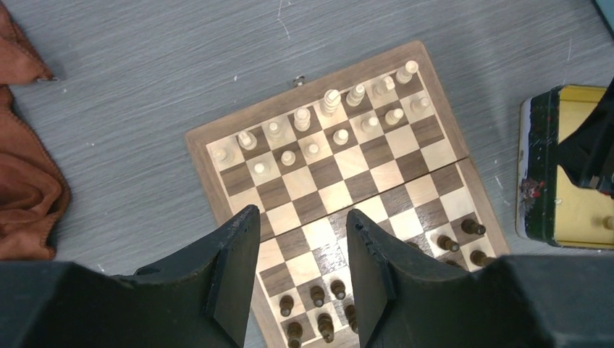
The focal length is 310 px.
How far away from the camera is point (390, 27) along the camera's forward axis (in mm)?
377

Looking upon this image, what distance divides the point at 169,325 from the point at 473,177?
14.13 inches

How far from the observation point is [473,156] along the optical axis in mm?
373

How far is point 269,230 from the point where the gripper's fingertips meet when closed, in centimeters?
20.0

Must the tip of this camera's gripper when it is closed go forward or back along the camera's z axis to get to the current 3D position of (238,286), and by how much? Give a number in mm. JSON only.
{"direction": "back", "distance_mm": 48}

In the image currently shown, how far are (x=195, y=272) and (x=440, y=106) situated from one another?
0.345m

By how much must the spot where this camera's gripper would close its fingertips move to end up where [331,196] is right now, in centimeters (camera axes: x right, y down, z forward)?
(3.0, 0.5, 19.4)

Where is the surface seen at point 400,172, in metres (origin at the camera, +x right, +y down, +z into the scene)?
(0.104, -0.004, 0.345)

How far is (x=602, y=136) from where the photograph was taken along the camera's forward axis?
224 millimetres

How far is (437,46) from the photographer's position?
37.7 cm

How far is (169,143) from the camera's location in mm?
368

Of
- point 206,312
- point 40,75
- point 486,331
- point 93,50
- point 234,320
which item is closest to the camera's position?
point 486,331

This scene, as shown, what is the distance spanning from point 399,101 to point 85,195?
379mm

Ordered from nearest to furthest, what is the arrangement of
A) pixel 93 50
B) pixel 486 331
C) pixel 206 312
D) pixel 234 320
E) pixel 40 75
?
pixel 486 331 → pixel 206 312 → pixel 234 320 → pixel 40 75 → pixel 93 50

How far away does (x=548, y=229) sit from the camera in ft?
1.063

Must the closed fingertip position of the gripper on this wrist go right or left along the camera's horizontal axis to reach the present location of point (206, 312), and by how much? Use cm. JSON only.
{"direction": "left", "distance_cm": 2.0}

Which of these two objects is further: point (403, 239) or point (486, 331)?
point (403, 239)

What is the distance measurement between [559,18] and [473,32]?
0.108 metres

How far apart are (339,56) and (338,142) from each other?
0.115 m

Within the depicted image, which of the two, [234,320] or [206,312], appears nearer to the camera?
[206,312]

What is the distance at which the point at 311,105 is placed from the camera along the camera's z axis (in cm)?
34.7

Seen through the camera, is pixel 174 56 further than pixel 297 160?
Yes

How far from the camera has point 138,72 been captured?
370mm

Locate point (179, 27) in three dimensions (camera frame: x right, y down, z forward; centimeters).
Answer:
(-15.2, -17.7, 37.3)

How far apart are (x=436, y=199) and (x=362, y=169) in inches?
3.49

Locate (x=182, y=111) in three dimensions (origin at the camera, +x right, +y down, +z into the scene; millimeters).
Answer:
(-148, -77, 369)

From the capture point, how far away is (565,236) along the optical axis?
37.1cm
